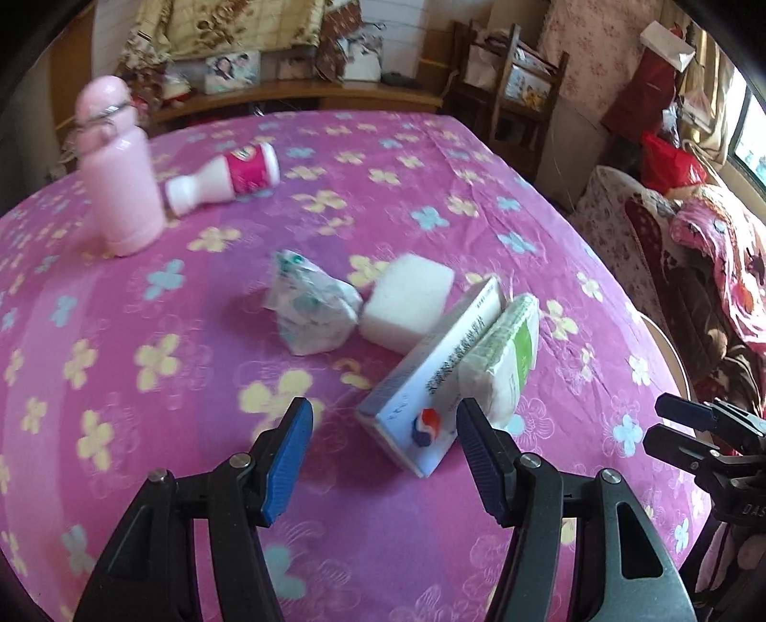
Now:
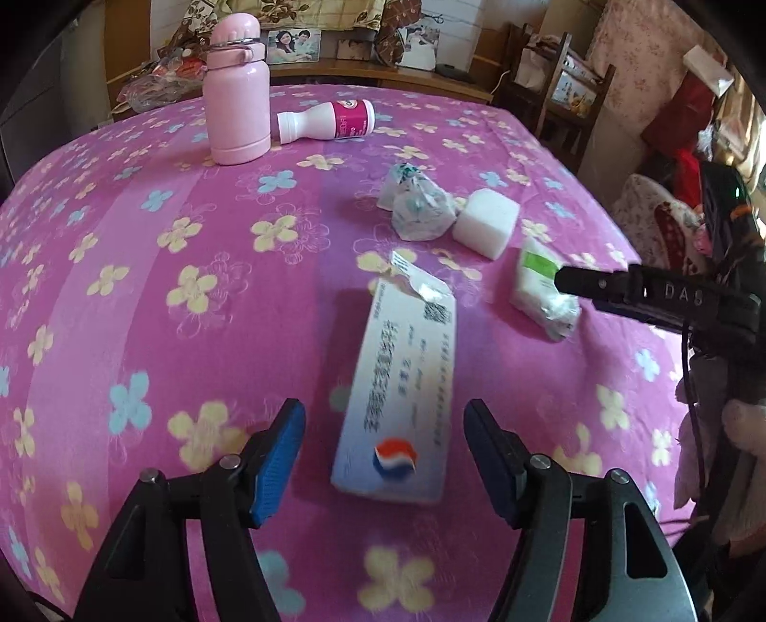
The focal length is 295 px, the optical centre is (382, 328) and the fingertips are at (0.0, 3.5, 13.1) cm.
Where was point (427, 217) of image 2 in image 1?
[327, 316]
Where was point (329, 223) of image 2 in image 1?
[212, 341]
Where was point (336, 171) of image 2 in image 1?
[229, 252]
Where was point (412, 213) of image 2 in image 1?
[305, 313]
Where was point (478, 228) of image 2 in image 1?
[389, 330]
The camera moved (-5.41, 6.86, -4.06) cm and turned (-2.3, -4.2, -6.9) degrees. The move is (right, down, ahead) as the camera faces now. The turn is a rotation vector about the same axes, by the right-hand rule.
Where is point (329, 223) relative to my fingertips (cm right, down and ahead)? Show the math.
In image 1: (212, 341)
Lens distortion: too large to triangulate
Depth ≈ 20.8 cm
Right of the camera ≈ -4.0 cm
Down from the camera ≈ -7.9 cm
Offset = (right, down, depth) − fingertips = (-4.0, -7.9, 20.8) − (0.0, 3.5, 13.1) = (-4.0, -11.4, 7.7) cm
Between the fingers? no
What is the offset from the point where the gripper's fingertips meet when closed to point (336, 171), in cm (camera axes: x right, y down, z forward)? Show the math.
In image 1: (229, 252)
Lens distortion: too large to triangulate
Depth ≈ 25.2 cm
Right of the camera ≈ -4.4 cm
Down from the camera ≈ -15.1 cm
Offset = (right, down, depth) − fingertips = (-4.4, -15.1, 25.2) − (0.0, 3.5, 13.1) = (-4.4, -18.6, 12.1) cm
Between the fingers? no
